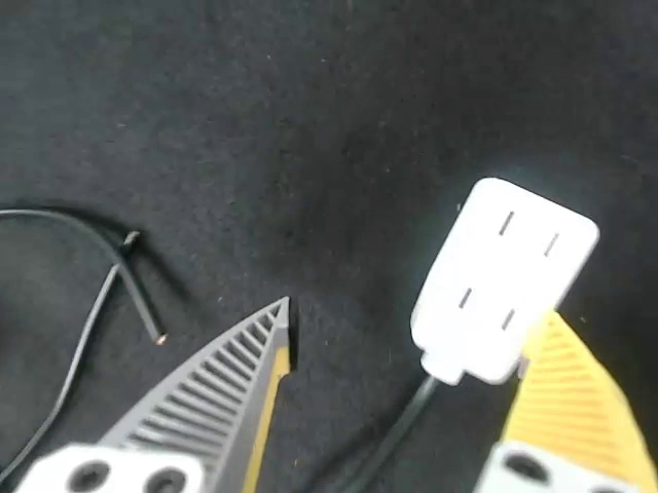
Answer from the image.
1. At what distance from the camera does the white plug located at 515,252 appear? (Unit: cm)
12.0 centimeters.
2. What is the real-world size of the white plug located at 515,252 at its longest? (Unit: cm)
5.7 centimeters.
